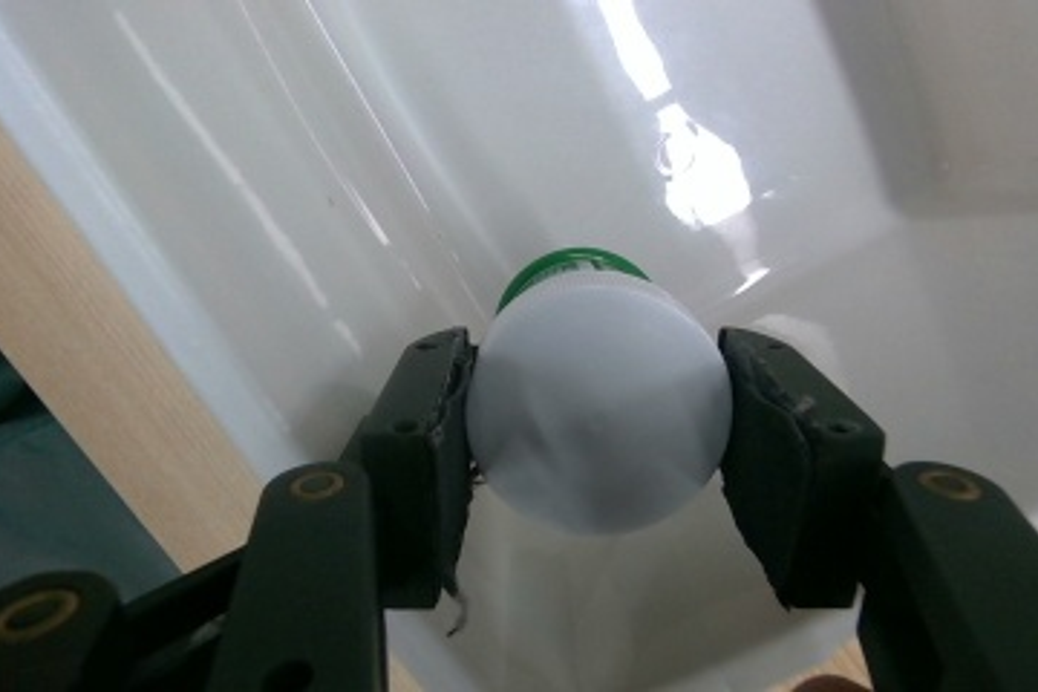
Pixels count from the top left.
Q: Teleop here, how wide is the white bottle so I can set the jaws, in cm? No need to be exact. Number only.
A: 4
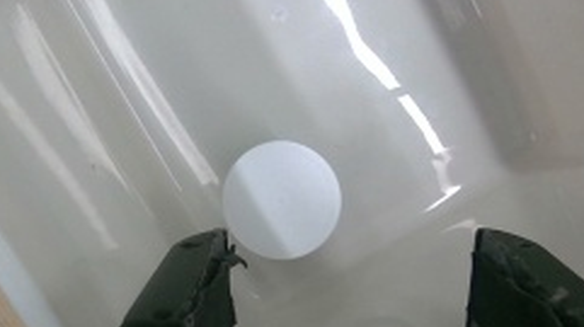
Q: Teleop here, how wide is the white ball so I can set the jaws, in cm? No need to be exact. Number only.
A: 4
